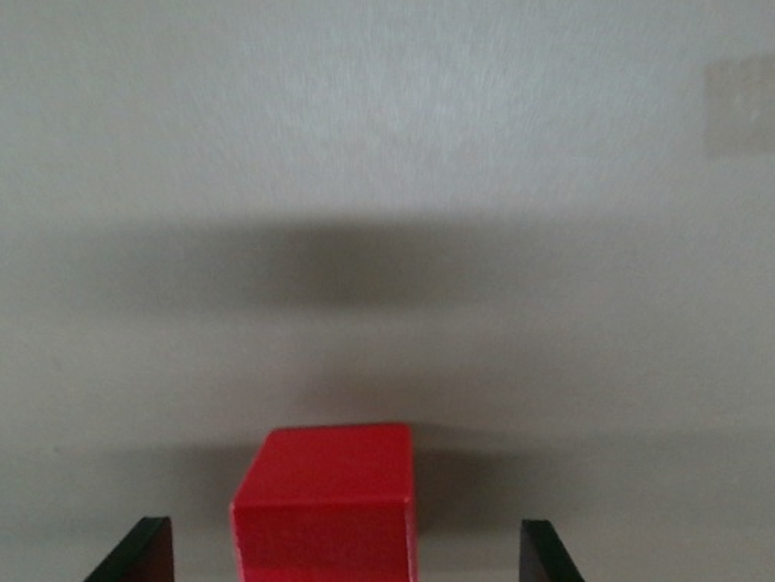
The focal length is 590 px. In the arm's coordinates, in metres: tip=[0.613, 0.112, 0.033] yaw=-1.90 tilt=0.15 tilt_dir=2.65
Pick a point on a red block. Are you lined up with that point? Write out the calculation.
Red block: at (328, 538)
Where the gripper would land: (348, 533)
Error right in the image: about -0.006 m
Error up in the image: about -0.002 m
Image right, in the arm's axes = (cos(yaw), sin(yaw)) = (cos(-1.90), sin(-1.90)) = (-0.323, -0.946)
Image up, in the arm's axes = (-sin(yaw), cos(yaw)) = (0.946, -0.323)
Move = error right * image right + error up * image up = -0.006 * (-0.323, -0.946) + (-0.002) * (0.946, -0.323) = (0.000, 0.006) m
Target = tip + move = (0.613, 0.112) + (0.000, 0.006) = (0.613, 0.118) m
Distance to move = sqrt(0.000^2 + 0.006^2) = 0.006 m
Lined up (within 0.02 m)? 0.006 < 0.02, so yes
